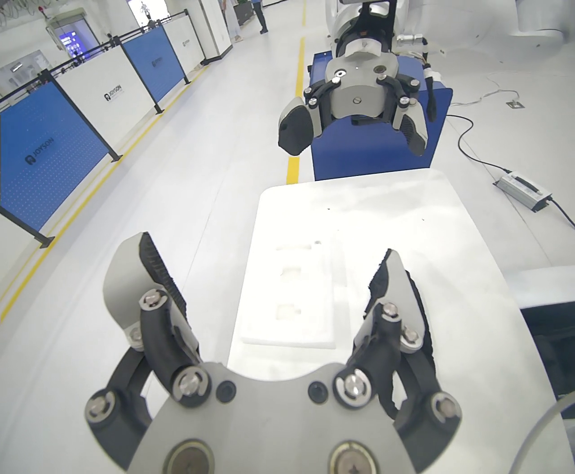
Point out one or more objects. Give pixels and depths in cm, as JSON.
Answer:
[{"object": "white table", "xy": [450, 252], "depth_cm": 49.4}, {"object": "flat white foam tray", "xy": [290, 287], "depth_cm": 50.4}]

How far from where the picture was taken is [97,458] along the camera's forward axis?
2.777 ft

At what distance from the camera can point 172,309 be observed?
8.0 centimetres

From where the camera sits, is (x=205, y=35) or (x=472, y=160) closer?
(x=472, y=160)

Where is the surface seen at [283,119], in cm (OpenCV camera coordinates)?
(0.9, -12.4, 21.6)

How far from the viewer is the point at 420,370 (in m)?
0.069

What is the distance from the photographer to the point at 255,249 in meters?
0.599

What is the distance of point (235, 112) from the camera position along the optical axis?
2.847 m

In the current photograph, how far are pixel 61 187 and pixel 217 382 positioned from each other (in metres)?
3.317

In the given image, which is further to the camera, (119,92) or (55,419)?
(119,92)

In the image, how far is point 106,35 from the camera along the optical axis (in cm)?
361.5

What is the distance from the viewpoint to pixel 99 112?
2676 mm

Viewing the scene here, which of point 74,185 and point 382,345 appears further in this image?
point 74,185

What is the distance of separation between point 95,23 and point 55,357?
5.629 meters

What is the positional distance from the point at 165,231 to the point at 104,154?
206.0cm

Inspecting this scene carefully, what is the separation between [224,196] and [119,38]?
346.9cm

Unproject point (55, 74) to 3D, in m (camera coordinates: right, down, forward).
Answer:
(-2.482, -1.886, 2.130)

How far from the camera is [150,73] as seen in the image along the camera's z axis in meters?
3.475
